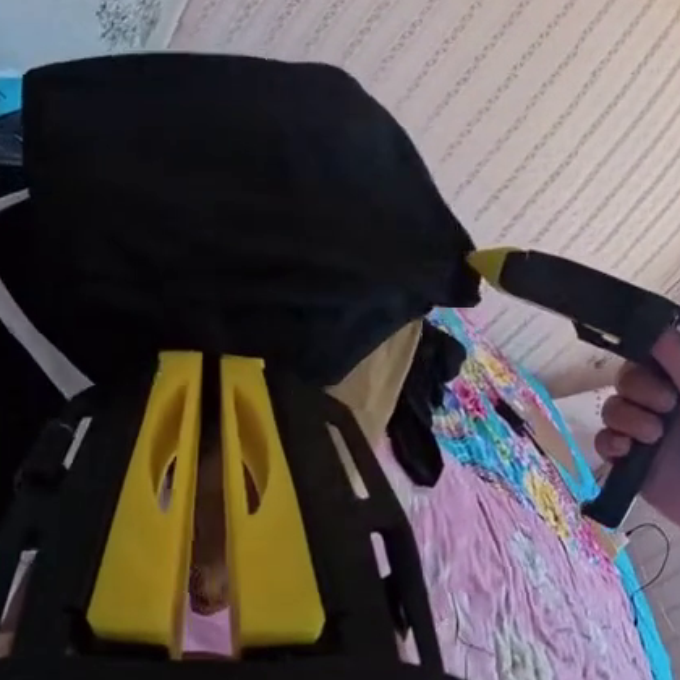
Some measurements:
Question: I'm checking: the spot at pixel (528, 374) further than 2.8 meters from the camera?
[a] Yes
[b] No
Answer: [b]

Question: What depth would a depth sensor at the camera report for the spot at pixel (535, 347)?
[a] 2.12 meters
[b] 3.01 meters
Answer: [a]

Question: Tell me the distance from the viewpoint to the spot at pixel (441, 10).
[a] 2.43 meters
[b] 1.42 meters
Answer: [b]

Question: Guess how far the spot at pixel (573, 149) is from the lens.
[a] 1.67 meters
[b] 0.87 meters
Answer: [a]

